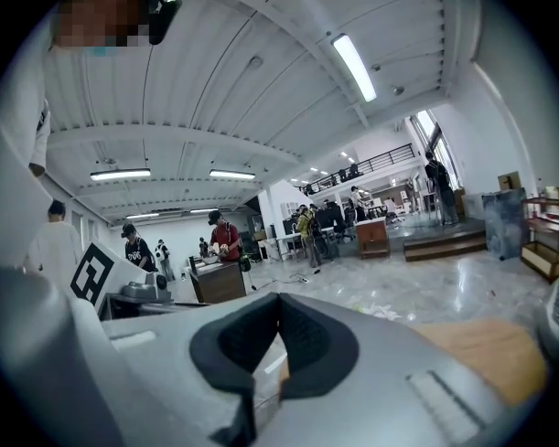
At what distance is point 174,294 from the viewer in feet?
8.98

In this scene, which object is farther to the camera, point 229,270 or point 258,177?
point 258,177

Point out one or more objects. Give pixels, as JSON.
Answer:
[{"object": "table", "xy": [484, 352]}]

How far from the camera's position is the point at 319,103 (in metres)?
1.87

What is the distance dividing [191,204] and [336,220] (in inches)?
183.17

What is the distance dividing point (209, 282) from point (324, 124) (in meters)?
3.36

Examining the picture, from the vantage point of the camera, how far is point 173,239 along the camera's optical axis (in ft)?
13.28

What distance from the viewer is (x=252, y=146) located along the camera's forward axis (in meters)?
2.60

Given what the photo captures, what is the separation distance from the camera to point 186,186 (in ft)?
11.12

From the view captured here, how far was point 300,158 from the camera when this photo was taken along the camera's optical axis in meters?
3.67

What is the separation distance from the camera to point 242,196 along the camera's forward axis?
4.81 meters

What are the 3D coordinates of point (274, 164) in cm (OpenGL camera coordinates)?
(-13.0, 170.6, -377.1)

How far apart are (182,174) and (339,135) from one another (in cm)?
394.7

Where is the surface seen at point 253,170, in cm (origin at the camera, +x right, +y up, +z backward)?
(-75.3, 156.6, -388.1)

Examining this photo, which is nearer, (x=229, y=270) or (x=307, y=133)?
(x=229, y=270)

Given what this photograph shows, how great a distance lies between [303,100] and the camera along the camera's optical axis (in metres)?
1.76

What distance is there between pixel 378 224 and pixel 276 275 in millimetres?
2417

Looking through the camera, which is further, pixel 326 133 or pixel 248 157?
pixel 248 157
